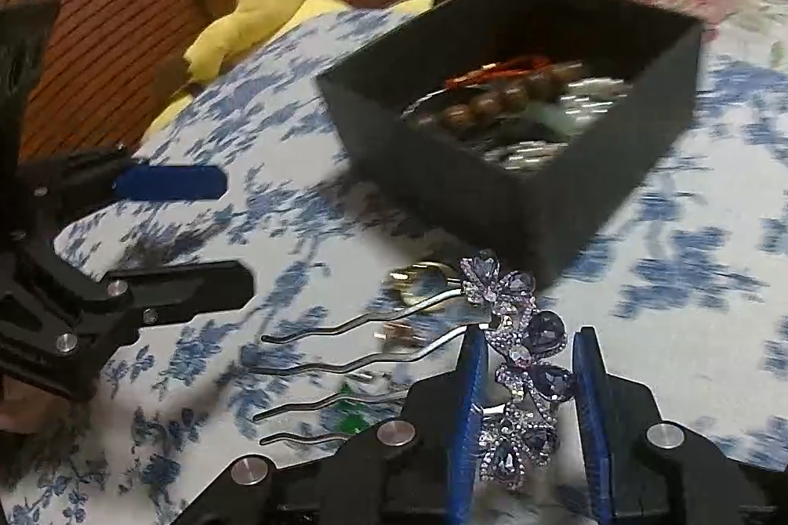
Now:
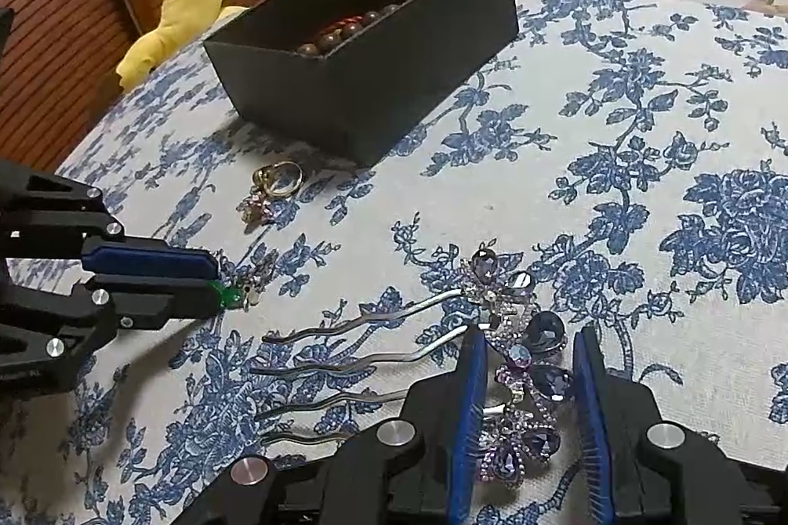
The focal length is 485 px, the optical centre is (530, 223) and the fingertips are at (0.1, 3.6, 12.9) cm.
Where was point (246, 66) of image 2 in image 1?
[362, 119]
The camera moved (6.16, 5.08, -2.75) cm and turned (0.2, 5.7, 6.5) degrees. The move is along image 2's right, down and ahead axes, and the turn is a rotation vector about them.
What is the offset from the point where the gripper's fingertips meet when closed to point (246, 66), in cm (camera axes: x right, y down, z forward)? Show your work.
In image 1: (362, 119)
Lens distortion: too large to triangulate
Estimated depth ≈ 19.8 cm
Right of the camera ≈ -13.9 cm
Down from the camera ≈ -7.7 cm
From the fingertips = (right, down, depth) − fingertips = (-13.9, -7.7, 19.8) − (0.1, 3.6, 12.9) = (-14.0, -11.3, 6.9) cm
Between the fingers? no
